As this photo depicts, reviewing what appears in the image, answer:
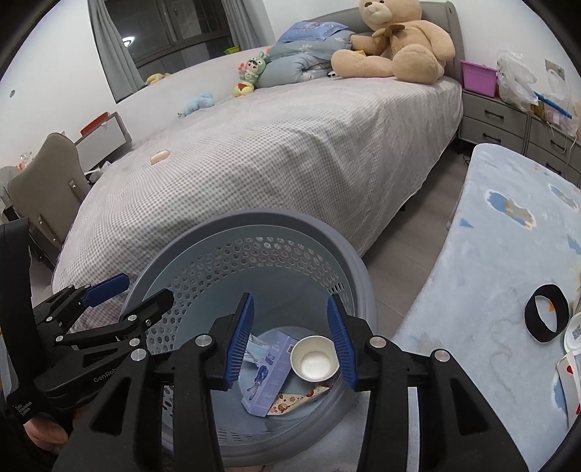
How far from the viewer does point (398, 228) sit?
76.4 centimetres

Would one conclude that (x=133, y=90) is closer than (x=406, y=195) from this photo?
No

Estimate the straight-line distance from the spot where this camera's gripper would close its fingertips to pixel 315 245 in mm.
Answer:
107

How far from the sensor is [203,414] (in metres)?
0.045

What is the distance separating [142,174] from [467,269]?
0.563 meters

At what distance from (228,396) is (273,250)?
0.899 ft

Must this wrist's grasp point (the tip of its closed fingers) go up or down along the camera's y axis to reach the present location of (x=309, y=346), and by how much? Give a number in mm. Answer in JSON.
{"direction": "down", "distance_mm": 119}

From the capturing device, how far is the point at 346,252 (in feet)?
0.596

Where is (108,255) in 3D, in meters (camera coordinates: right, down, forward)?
(-0.251, 0.016, 0.231)

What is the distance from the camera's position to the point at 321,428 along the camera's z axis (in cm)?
9.8

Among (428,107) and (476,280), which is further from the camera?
(428,107)

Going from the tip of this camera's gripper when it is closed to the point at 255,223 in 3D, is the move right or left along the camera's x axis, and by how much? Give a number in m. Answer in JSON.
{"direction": "left", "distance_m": 0.044}

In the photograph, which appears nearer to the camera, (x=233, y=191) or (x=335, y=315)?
(x=335, y=315)

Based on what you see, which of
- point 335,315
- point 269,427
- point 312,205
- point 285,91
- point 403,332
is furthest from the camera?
point 285,91

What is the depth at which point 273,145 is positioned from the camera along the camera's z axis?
0.327 metres

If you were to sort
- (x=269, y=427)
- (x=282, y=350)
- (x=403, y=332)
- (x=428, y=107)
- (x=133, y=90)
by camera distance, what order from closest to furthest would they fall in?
1. (x=403, y=332)
2. (x=269, y=427)
3. (x=282, y=350)
4. (x=428, y=107)
5. (x=133, y=90)

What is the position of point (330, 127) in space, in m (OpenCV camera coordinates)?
(0.074, -0.215, 0.370)

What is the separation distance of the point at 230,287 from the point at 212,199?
13.2cm

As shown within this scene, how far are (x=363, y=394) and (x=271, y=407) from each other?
0.809 ft

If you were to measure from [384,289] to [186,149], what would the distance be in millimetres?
637

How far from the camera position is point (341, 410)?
0.104m

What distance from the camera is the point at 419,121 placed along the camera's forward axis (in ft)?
1.810

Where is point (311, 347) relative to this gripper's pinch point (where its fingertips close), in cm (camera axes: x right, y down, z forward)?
(3.0, 12.2, 18.2)

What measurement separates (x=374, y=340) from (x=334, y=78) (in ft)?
4.401

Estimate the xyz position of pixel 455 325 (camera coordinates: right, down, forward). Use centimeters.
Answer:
(12.5, 6.3, 12.7)

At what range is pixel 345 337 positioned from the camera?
0.086m

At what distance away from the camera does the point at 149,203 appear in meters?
0.266
